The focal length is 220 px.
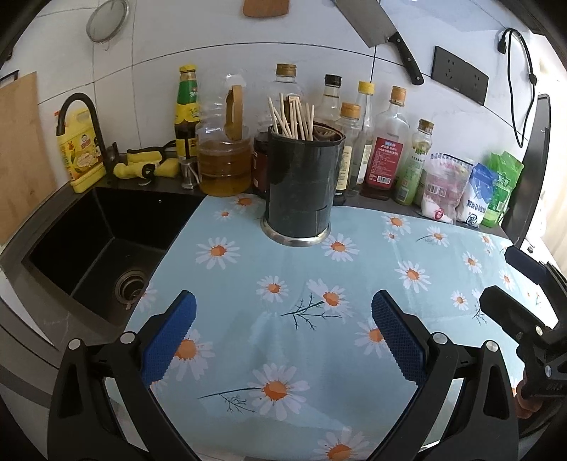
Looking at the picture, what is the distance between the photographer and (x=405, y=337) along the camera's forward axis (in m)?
0.073

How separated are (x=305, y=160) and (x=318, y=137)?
97 mm

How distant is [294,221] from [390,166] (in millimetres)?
262

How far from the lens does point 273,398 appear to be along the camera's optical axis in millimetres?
168

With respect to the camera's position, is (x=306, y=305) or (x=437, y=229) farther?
(x=437, y=229)

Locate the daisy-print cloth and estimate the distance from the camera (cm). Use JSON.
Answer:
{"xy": [284, 270], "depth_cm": 29.9}

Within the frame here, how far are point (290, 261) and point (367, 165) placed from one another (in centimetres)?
27.5

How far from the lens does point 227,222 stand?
0.368 m

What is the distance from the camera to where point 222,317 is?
0.235 meters

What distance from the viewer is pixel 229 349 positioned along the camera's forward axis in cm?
20.6

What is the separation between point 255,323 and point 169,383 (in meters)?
0.123

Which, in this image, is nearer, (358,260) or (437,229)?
(358,260)

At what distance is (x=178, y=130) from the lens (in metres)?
0.405

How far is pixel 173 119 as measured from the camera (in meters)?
0.460

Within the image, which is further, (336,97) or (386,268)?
(336,97)

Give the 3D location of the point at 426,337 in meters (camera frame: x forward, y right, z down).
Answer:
(0.065, 0.057, 0.043)

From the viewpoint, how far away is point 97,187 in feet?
1.470

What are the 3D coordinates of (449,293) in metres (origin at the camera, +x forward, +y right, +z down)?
(0.270, 0.272, 0.103)

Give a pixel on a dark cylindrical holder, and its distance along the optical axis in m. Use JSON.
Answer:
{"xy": [301, 184], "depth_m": 0.275}
